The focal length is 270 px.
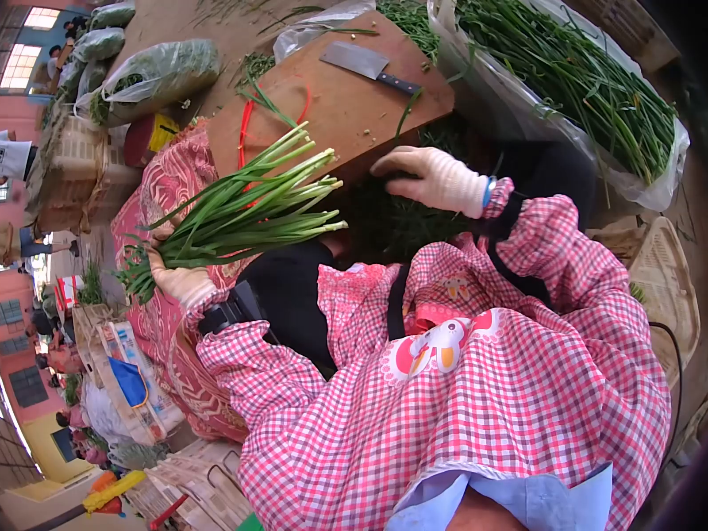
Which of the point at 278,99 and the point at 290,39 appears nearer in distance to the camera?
the point at 278,99

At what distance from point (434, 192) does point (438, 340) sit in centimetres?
17.4

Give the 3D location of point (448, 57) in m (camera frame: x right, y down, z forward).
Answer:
(0.225, -0.459, 0.443)

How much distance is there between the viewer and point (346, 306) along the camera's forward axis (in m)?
0.47

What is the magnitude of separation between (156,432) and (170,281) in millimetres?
1157

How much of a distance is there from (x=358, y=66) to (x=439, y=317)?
1.784 ft

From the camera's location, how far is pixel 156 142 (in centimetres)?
98.1

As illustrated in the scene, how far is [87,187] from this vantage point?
2.872 ft

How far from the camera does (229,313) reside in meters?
0.36

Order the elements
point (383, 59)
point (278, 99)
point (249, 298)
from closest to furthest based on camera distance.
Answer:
1. point (249, 298)
2. point (383, 59)
3. point (278, 99)

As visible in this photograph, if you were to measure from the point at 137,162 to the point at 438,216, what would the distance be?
139.4 cm

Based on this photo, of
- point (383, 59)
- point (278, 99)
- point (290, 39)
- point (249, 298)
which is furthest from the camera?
point (290, 39)

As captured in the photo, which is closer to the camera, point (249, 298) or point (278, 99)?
point (249, 298)

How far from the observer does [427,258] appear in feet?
1.73

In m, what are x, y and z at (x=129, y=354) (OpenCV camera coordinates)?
(-1.128, 0.457, 0.972)

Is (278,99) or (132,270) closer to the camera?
(132,270)

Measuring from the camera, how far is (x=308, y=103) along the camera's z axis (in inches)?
21.66

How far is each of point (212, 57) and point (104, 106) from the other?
0.59 meters

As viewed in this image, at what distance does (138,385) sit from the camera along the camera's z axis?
908 mm

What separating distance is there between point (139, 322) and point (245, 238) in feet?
3.65

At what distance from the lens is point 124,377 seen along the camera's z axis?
0.86 m

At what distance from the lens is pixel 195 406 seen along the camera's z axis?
0.60 metres

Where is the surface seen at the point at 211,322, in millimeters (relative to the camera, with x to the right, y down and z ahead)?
(-203, 83, 346)
